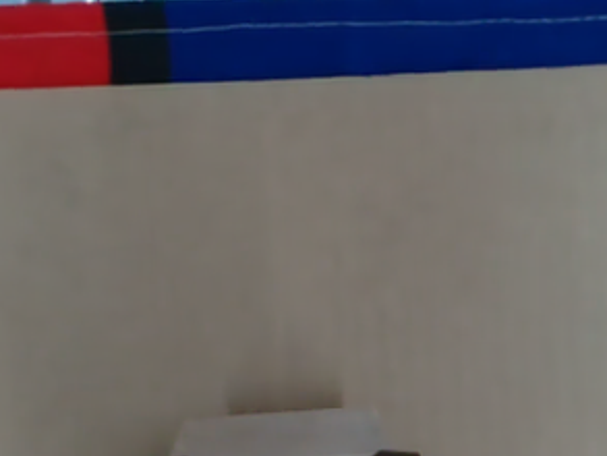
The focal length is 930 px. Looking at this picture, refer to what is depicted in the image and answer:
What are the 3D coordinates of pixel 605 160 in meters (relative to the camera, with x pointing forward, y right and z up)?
(0.316, 0.102, 0.023)

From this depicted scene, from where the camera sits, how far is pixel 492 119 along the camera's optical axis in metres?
0.32

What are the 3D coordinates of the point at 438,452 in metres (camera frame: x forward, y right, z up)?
(0.309, 0.044, -0.074)

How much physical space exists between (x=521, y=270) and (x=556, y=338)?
25 millimetres

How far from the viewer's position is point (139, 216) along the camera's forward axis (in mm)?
311

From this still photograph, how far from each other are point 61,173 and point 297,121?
0.266ft

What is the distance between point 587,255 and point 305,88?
11.0 cm

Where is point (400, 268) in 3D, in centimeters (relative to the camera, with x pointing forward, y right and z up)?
(31.2, 3.3, -1.3)

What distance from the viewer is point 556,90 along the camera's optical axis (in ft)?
1.04

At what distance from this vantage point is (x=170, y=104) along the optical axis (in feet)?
1.03

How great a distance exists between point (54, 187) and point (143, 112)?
0.04 meters

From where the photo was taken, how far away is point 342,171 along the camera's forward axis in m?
0.31

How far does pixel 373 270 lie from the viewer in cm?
31.2

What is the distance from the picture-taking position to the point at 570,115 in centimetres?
31.7

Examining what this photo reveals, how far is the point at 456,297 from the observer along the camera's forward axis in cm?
31.2

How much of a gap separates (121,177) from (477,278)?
124 millimetres

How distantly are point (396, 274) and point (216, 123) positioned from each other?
0.259 feet

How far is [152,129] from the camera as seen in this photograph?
12.34 inches
